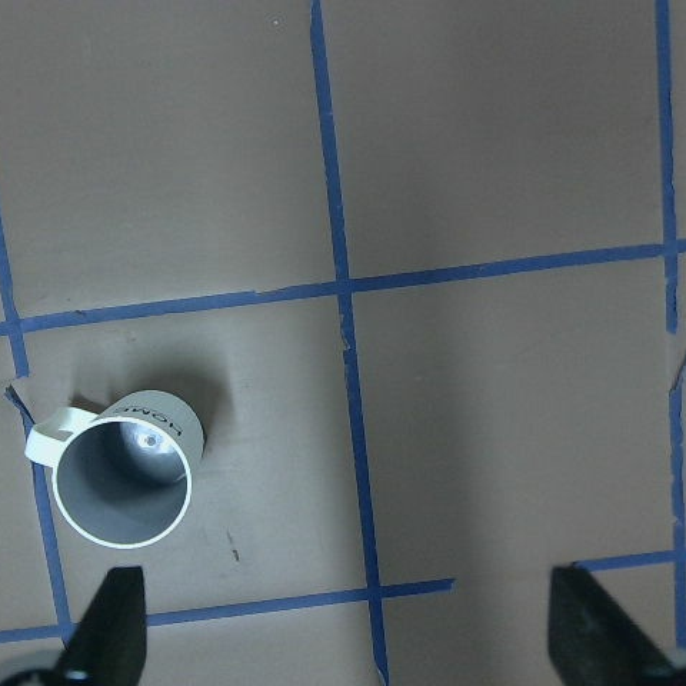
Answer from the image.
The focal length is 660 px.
The cup: still ahead of the fingertips after they advance 23 in in the direction they face? -> no
Left or right of the gripper: the cup? -> left
